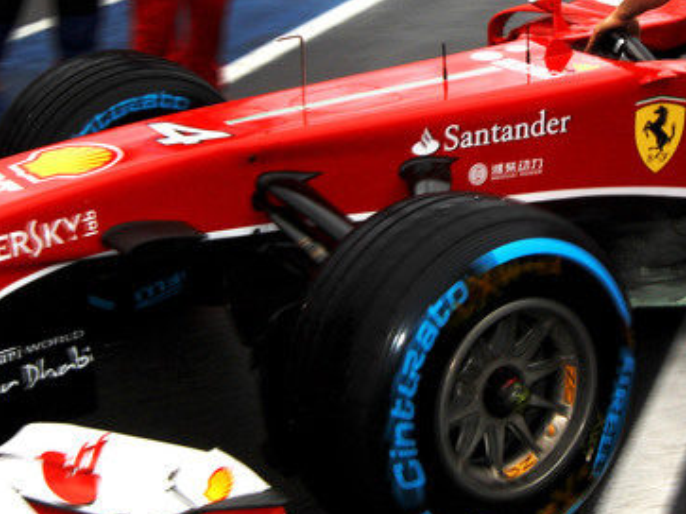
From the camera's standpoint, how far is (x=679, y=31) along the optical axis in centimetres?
472

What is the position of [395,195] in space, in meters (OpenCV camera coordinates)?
(0.13, -0.15, 3.85)

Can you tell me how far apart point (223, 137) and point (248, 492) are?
3.41 ft

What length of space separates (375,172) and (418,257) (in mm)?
734

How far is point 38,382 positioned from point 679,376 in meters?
1.72

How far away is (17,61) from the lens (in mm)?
7662

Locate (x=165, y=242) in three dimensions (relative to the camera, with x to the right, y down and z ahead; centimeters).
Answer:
(-38, -3, 347)

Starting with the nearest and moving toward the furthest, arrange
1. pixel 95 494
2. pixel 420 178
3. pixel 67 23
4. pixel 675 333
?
pixel 95 494, pixel 420 178, pixel 675 333, pixel 67 23

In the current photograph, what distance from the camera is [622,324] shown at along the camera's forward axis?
3.39 meters

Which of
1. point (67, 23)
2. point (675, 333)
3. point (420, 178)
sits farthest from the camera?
point (67, 23)

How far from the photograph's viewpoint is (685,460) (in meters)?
3.76

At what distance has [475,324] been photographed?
124 inches

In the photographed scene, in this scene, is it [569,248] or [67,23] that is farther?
[67,23]

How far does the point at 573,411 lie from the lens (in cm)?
342

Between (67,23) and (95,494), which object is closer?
(95,494)

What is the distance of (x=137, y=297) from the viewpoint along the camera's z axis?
13.9ft

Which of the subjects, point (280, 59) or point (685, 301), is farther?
point (280, 59)

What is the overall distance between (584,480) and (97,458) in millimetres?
1068

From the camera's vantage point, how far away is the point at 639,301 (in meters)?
4.16

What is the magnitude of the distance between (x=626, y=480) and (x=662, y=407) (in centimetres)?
39

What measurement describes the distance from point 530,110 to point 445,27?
4282 mm

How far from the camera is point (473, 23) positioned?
814 centimetres

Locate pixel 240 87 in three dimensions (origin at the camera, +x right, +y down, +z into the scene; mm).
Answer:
(-454, -765, 7083)
